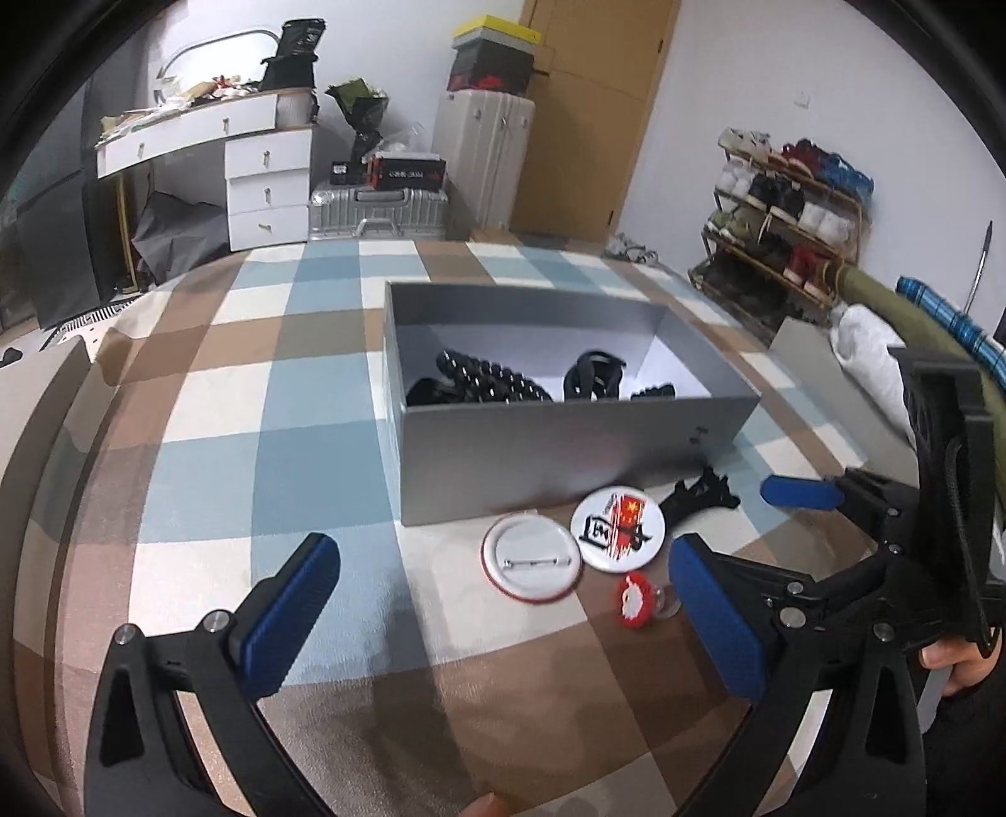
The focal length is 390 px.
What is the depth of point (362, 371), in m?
0.221
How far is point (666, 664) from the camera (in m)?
0.127
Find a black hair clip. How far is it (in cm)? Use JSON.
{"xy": [701, 497], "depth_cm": 18.8}
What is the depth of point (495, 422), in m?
0.124
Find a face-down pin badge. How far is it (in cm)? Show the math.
Position in the image: (532, 566)
Edge pixels: (488, 531), (575, 586)
Size in pixels = √((575 − 488)² + (586 − 531)²) = 103 px
Actual size ≈ 4.2 cm
Depth = focal length × actual size ÷ size in pixels = 390 × 4.2 ÷ 103 = 15.9 cm
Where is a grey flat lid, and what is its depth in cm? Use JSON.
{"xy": [818, 378], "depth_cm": 35.7}
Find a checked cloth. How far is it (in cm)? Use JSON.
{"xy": [252, 440], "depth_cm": 16.6}
